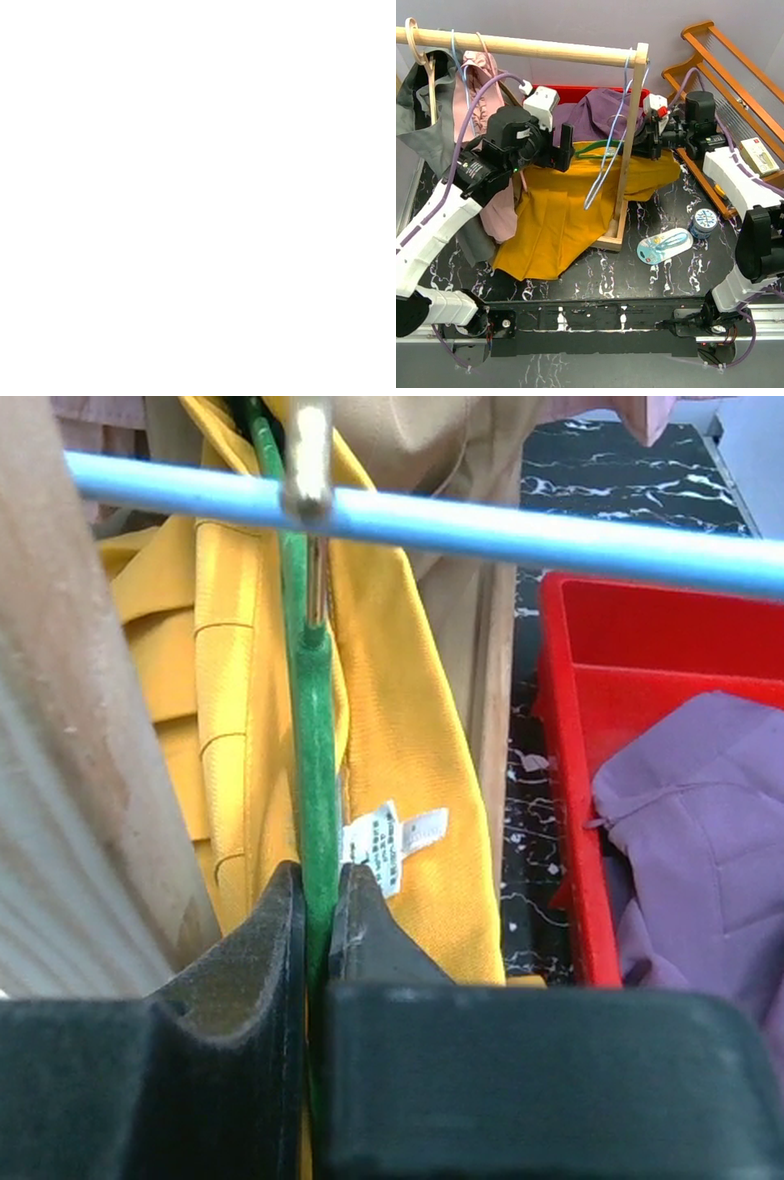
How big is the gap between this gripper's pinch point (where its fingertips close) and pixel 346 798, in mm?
38

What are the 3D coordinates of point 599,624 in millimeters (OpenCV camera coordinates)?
(144, -115, 501)

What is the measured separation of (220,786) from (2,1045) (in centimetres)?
16.9

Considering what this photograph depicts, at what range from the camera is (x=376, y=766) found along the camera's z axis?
0.186 metres

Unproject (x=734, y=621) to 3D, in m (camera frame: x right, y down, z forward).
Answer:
(0.238, -0.116, 0.501)

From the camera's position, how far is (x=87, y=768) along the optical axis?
6.6cm

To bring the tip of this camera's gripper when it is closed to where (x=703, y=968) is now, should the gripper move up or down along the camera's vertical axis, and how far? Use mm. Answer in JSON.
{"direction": "down", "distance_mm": 72}

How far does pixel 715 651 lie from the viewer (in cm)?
52.3

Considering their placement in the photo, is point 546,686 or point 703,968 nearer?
point 703,968

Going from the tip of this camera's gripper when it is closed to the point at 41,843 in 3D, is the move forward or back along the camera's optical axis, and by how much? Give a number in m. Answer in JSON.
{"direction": "back", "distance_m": 0.072}

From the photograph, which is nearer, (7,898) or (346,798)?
(7,898)

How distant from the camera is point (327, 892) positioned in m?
0.123

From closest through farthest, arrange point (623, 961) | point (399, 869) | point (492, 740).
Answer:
point (399, 869)
point (623, 961)
point (492, 740)

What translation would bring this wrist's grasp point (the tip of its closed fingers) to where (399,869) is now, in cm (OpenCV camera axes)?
(1.5, 0.0, 1.9)

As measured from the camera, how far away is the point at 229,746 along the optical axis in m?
0.203

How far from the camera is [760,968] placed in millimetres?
363

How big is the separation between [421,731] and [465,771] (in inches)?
0.64

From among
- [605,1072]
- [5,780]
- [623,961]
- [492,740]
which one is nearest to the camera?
[605,1072]

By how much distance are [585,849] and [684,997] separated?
341 millimetres

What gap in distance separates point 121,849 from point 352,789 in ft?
0.358

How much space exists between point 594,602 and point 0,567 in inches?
18.96

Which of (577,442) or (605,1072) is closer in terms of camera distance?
(605,1072)

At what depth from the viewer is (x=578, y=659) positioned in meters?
0.527

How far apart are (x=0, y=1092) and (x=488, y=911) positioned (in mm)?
137

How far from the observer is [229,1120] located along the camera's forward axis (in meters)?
0.051

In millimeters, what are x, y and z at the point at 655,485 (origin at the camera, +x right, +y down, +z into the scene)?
(250, -288, 680)

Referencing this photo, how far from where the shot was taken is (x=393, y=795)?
181 mm
